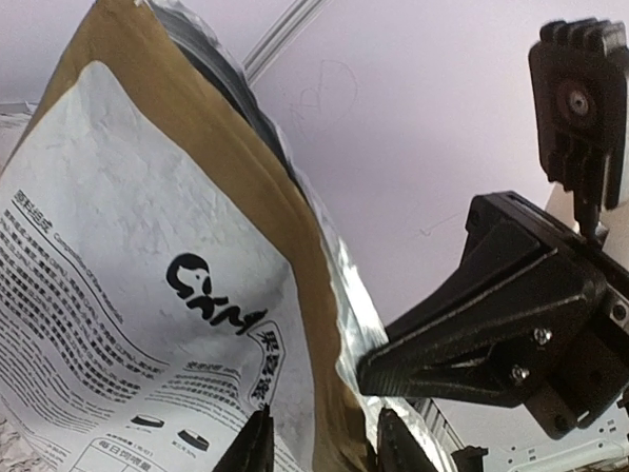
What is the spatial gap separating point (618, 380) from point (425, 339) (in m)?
0.083

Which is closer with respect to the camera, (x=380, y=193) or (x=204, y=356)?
(x=204, y=356)

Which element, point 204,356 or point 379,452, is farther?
point 204,356

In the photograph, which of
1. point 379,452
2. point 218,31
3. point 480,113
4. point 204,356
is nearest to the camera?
point 379,452

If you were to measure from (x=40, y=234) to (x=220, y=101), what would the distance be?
8.4 cm

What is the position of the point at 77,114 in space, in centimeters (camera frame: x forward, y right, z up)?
(9.9, -8.1, 4.2)

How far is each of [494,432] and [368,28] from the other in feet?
2.573

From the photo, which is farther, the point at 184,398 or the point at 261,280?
the point at 184,398

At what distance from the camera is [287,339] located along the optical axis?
119mm

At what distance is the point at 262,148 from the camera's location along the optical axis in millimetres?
93

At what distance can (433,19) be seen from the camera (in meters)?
0.479

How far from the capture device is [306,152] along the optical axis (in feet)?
2.098

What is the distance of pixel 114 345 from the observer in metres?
0.118

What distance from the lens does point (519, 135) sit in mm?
457

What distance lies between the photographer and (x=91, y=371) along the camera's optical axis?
120 millimetres

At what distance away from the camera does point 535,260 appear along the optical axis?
0.341 ft

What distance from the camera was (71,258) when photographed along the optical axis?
10.9 centimetres

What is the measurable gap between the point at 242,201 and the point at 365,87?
52.7 cm

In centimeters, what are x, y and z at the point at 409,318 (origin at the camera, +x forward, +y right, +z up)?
(10.5, 2.9, -2.5)

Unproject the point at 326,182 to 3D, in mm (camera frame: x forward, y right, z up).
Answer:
(632, 21, 95)

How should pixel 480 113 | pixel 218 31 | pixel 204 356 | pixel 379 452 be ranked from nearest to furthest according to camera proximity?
pixel 379 452, pixel 204 356, pixel 480 113, pixel 218 31

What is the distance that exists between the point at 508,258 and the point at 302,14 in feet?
2.043

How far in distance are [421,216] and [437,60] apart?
255 millimetres
